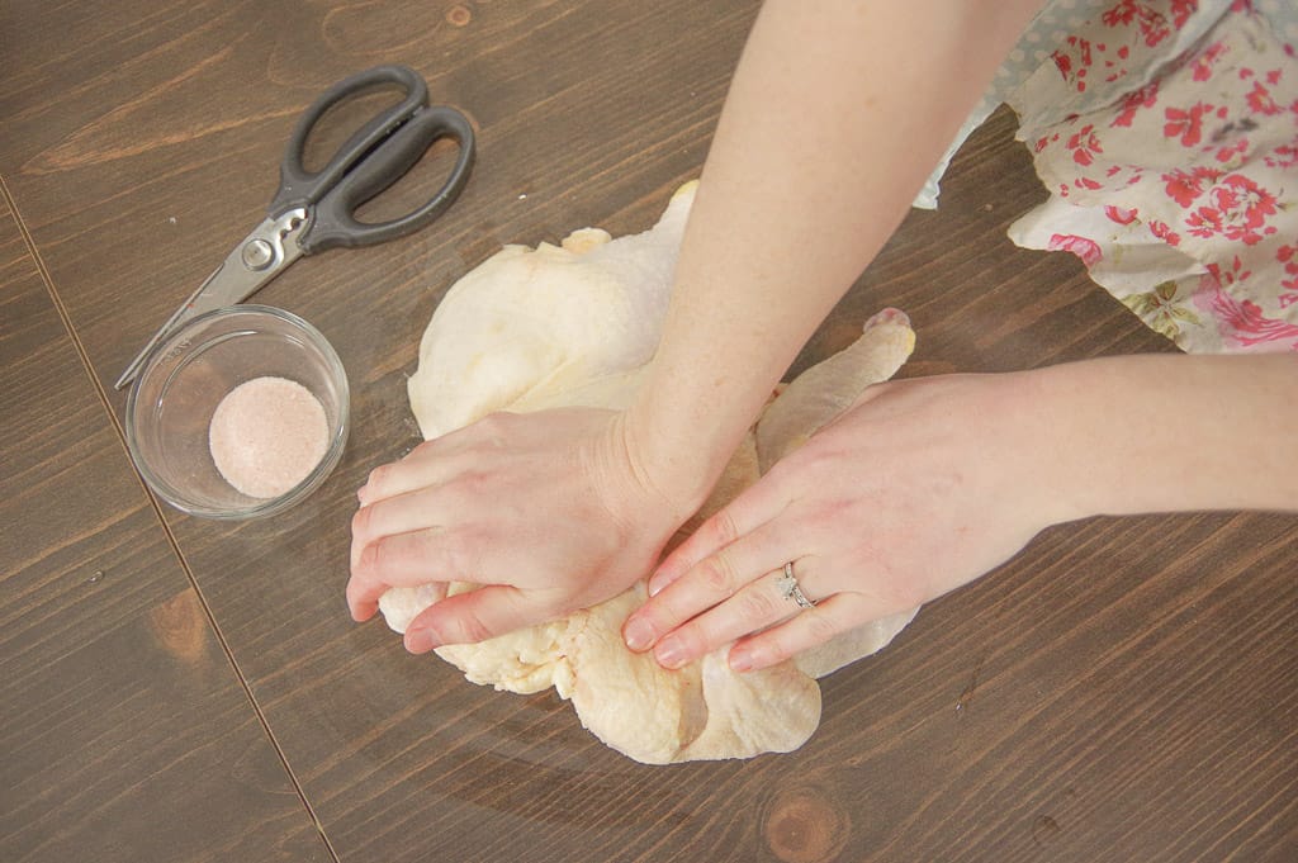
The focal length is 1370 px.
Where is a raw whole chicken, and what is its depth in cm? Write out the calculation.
Location: (601, 366)
Endpoints: (550, 246), (714, 755)
Size in pixels = sqrt((714 - 550)**2 + (755 - 246)**2) = 535 px
True size ~ 23.4 cm
Distance from the camera = focal length * true size / size in pixels = 1370 * 23.4 / 535 = 59.9 cm
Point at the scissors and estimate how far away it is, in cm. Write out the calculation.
Location: (335, 194)
Endpoints: (114, 385), (444, 105)
Size in pixels = sqrt((444 - 114)**2 + (385 - 105)**2) = 433 px
True size ~ 20.1 cm
Distance from the camera = focal length * true size / size in pixels = 1370 * 20.1 / 433 = 63.6 cm
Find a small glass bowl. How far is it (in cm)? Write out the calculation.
Location: (204, 385)
Endpoints: (145, 477), (316, 328)
Size in pixels = sqrt((316 - 145)**2 + (477 - 328)**2) = 227 px
True size ~ 10.3 cm
Distance from the camera = focal length * true size / size in pixels = 1370 * 10.3 / 227 = 62.2 cm
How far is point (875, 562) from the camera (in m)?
0.535
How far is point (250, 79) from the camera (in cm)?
67.0
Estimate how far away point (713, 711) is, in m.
0.573
